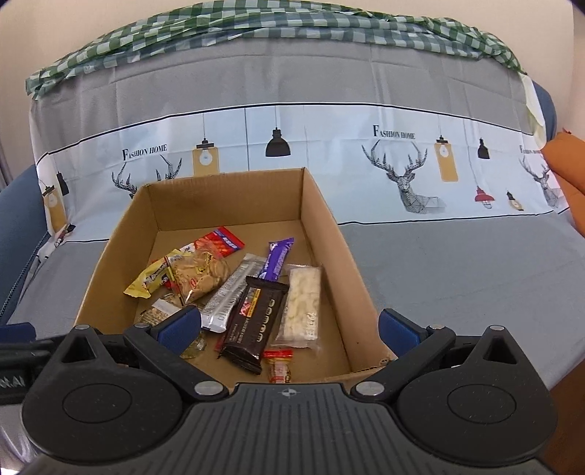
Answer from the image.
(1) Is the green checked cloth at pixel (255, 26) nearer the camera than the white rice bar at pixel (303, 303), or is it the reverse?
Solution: white rice bar
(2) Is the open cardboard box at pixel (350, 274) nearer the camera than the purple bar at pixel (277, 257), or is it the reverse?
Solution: open cardboard box
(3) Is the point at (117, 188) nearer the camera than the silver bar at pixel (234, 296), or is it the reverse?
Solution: silver bar at pixel (234, 296)
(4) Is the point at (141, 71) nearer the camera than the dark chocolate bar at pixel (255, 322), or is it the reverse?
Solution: dark chocolate bar at pixel (255, 322)
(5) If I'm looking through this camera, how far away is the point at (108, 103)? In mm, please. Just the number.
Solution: 493
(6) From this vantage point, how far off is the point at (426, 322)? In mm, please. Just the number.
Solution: 350
